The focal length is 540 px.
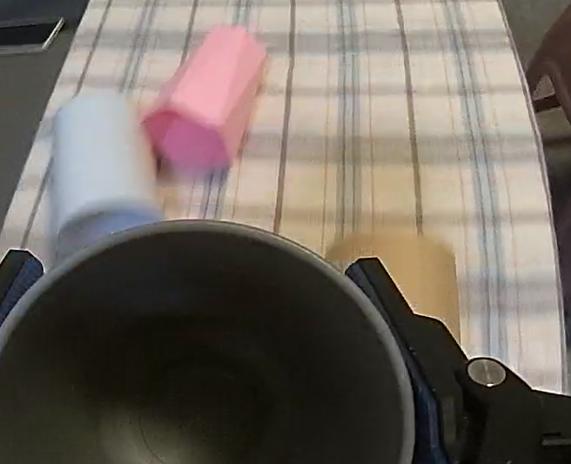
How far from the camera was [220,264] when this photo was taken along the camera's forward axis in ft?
0.317

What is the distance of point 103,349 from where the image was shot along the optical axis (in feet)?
0.338

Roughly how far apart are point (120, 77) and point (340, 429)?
0.404 meters

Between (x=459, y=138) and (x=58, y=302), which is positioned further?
(x=459, y=138)

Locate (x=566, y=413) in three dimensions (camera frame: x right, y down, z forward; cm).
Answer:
(4.8, 3.3, 7.9)

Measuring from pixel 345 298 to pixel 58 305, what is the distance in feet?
0.155

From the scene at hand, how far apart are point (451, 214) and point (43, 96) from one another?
0.605 meters

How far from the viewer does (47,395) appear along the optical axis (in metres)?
0.088

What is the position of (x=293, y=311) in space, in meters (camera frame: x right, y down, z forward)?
(0.002, 0.015, 0.101)

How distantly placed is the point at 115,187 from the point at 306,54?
0.199m

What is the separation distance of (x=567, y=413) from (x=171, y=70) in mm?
411

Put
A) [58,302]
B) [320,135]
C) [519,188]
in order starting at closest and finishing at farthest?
[58,302]
[519,188]
[320,135]

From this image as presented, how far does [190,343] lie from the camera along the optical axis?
0.397ft

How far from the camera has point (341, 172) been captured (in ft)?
1.204

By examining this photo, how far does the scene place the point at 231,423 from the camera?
5.07 inches

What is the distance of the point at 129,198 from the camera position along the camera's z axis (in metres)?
0.307

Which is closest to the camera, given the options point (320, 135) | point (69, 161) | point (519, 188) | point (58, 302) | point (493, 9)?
point (58, 302)

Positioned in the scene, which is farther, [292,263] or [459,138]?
[459,138]

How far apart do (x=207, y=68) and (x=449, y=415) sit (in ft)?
1.033

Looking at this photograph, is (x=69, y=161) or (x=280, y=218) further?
(x=280, y=218)

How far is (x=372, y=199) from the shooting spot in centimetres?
35.6

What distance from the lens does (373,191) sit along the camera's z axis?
35.9 cm

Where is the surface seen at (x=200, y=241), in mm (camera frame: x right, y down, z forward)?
(-14, 2, 91)
